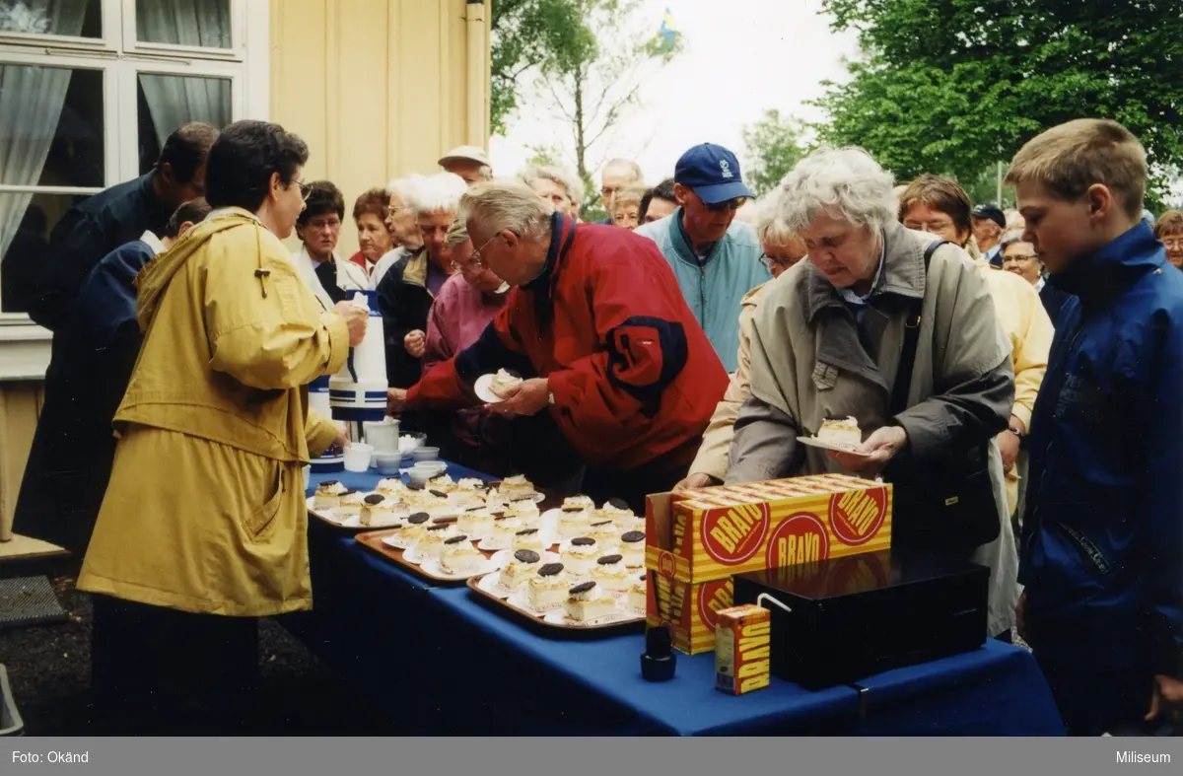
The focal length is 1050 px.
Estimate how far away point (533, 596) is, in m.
2.010
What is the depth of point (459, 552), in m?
2.309
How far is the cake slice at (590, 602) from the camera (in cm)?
190.2
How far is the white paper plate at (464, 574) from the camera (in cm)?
229.9
